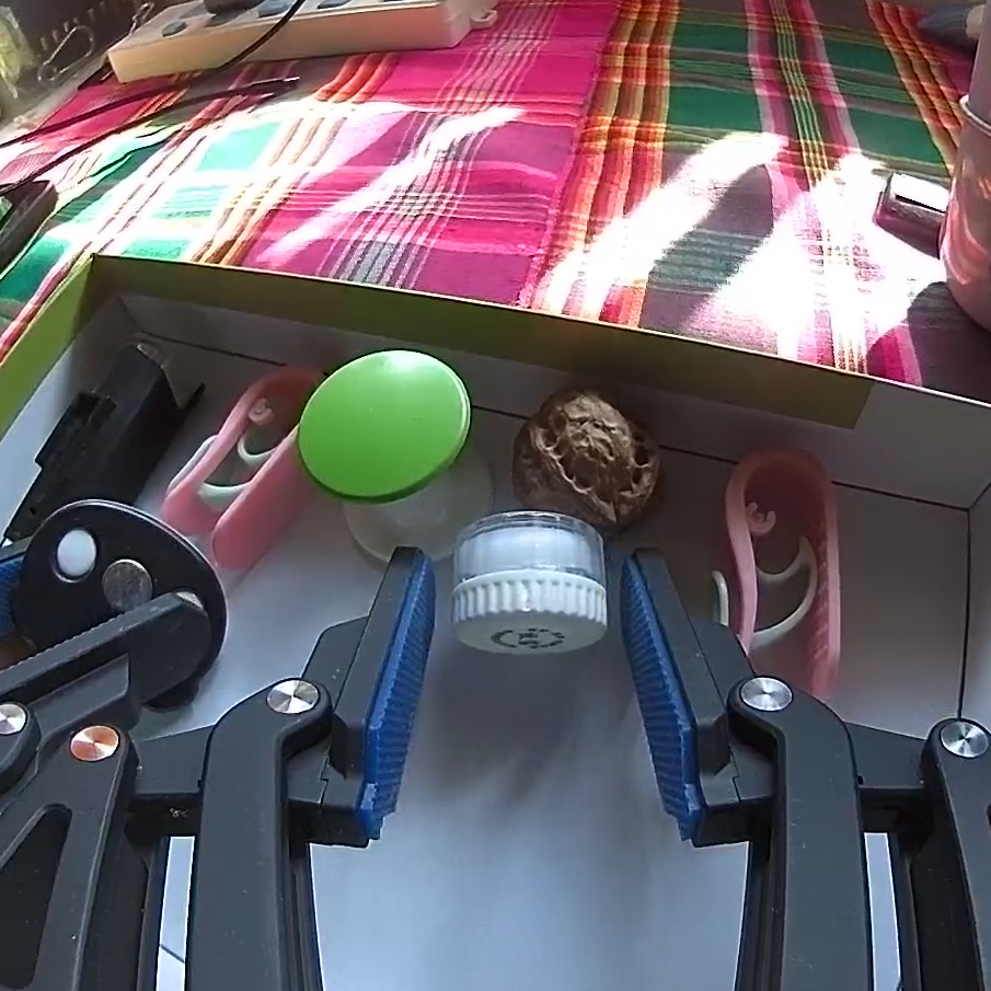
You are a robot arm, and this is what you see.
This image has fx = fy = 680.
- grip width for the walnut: 1.1 in
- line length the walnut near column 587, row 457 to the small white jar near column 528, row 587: 1.0 in
